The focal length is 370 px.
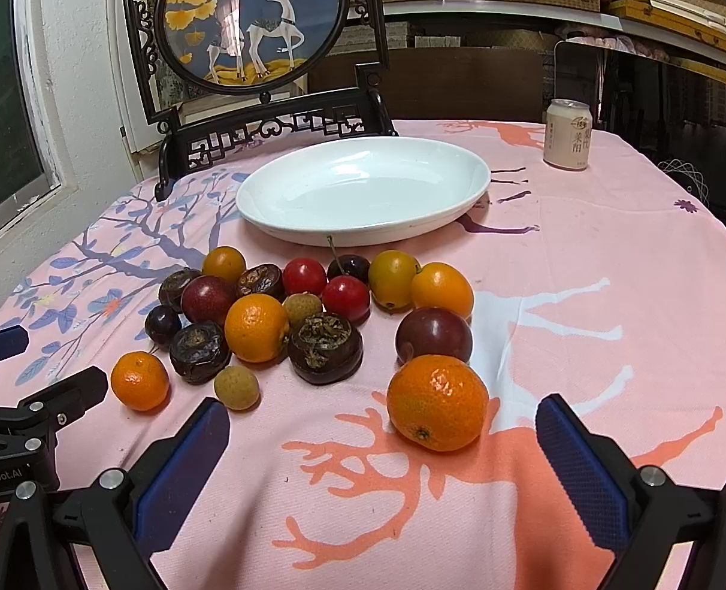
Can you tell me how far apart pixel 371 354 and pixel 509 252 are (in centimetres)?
14.4

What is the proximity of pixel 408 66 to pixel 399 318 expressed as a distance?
3.750 feet

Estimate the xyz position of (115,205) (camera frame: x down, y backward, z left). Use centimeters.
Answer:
(-14.9, -50.7, 41.9)

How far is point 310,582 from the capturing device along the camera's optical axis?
112 millimetres

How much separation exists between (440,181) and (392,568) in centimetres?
36.4

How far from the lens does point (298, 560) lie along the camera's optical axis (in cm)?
11.9

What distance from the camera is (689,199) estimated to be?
0.31 meters

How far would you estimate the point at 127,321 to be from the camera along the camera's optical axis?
26.3 cm

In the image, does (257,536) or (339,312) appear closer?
(257,536)

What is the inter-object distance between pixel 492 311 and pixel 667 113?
7.942 ft

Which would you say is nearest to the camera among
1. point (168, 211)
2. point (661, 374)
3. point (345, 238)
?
point (661, 374)

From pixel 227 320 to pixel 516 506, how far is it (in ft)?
0.58

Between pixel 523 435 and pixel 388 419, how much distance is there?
67 millimetres

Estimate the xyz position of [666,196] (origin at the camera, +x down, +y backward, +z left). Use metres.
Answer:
(-0.121, -0.321, -0.366)

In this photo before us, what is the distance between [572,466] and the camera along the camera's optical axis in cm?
8.0

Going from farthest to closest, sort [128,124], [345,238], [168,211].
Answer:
[128,124] > [168,211] > [345,238]

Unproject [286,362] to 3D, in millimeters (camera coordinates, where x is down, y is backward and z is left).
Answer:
(40, -215, 46)

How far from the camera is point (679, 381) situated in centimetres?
15.1

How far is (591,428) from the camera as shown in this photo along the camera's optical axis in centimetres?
14.7

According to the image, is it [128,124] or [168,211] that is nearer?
[168,211]

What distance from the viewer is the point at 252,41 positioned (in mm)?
452

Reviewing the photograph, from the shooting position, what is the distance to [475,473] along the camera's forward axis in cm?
14.3

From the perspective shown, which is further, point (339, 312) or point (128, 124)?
point (128, 124)
